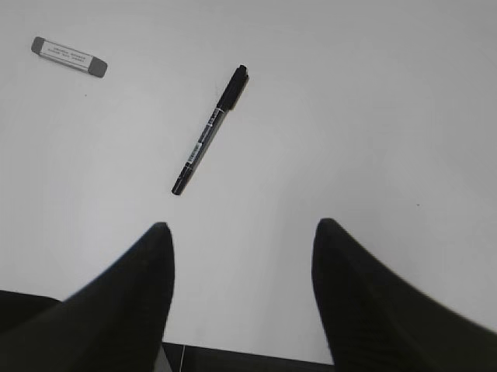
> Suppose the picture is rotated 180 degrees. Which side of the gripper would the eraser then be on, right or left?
Right
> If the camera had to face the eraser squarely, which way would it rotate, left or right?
Left
